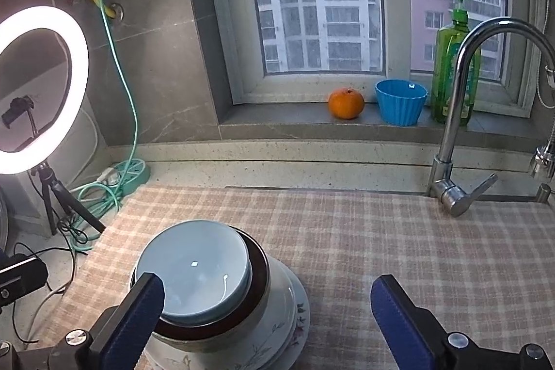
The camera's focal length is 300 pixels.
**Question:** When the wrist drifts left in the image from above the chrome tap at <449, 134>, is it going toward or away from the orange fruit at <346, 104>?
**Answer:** Toward.

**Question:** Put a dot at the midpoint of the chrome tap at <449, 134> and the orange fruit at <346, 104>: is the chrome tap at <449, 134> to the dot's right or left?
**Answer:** Right.

